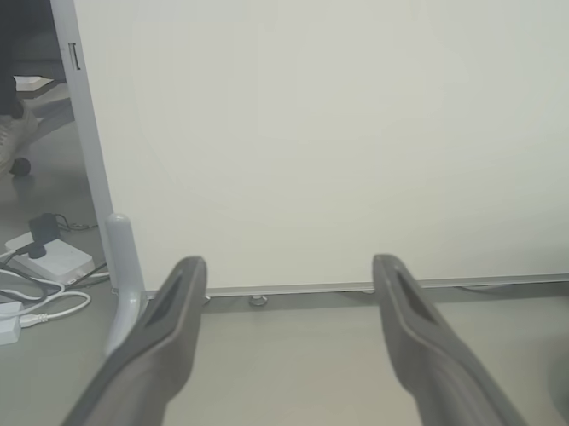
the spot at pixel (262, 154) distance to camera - 679 millimeters.
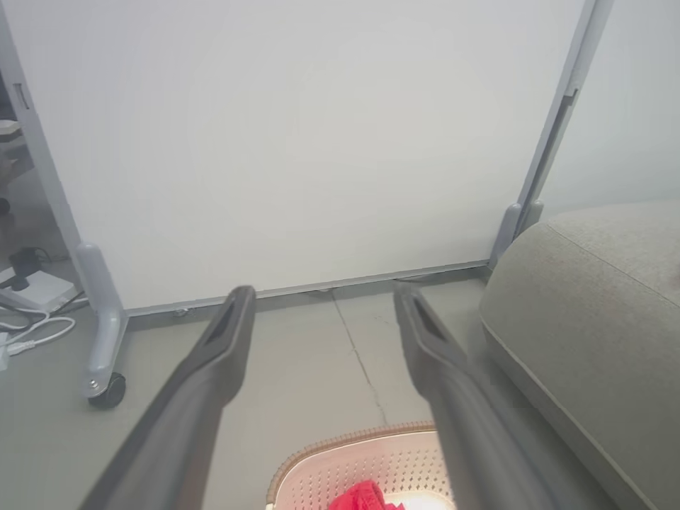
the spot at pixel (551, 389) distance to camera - 531 millimeters.
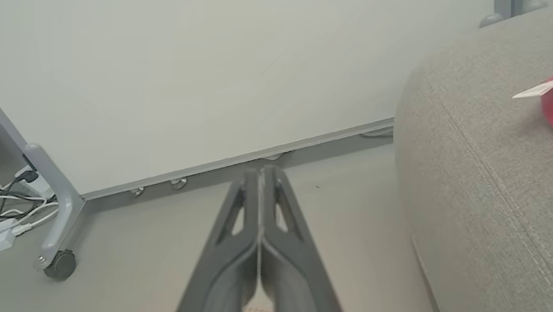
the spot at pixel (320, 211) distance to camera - 808 millimeters.
